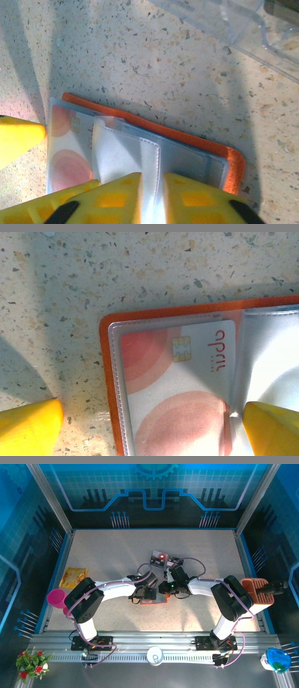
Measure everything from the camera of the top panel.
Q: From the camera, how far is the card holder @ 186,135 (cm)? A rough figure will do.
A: Looks like 9 cm.
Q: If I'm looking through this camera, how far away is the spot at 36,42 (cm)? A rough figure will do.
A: Estimated at 18 cm.
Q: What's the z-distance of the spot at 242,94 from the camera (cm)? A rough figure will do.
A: 8 cm.
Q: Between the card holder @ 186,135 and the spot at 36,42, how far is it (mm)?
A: About 182 mm, straight-line.
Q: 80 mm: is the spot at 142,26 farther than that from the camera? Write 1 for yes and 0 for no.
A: 1
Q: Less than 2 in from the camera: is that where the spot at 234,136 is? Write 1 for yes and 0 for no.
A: 0
